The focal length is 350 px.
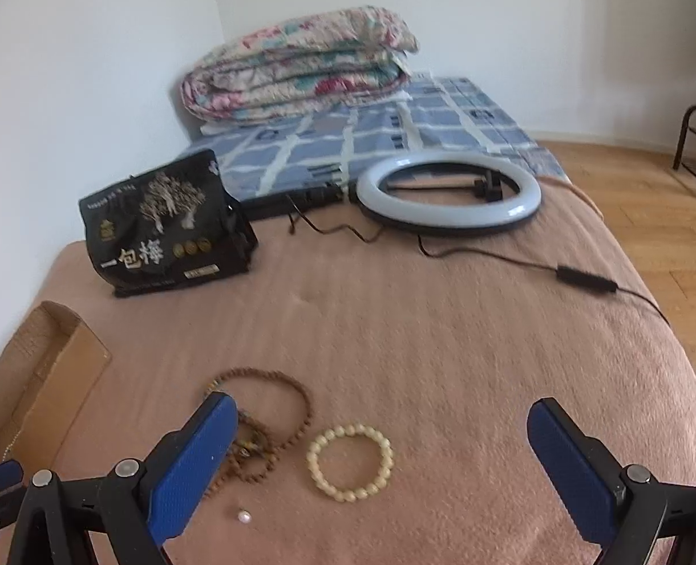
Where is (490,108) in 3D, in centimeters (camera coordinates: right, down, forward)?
(39.5, -50.5, 85.4)

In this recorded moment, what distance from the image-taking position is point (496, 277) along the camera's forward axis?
13.12 inches

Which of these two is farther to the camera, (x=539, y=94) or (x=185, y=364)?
(x=539, y=94)

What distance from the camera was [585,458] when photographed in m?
0.064

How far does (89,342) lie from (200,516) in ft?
0.773

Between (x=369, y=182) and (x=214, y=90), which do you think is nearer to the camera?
(x=369, y=182)

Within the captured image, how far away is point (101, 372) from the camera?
331 mm

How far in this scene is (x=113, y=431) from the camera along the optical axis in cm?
26.8

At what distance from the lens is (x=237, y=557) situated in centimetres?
17.8

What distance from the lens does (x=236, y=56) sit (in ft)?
2.816

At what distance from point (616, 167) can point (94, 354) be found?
1766 millimetres

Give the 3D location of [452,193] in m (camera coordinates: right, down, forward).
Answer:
(0.144, -0.126, 0.466)

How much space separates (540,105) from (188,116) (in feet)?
4.834

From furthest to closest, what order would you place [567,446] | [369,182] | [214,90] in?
1. [214,90]
2. [369,182]
3. [567,446]

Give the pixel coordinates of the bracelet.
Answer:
(349,462)

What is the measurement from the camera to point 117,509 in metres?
0.051

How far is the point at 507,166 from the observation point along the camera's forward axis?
465mm

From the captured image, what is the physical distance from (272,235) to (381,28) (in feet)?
2.433
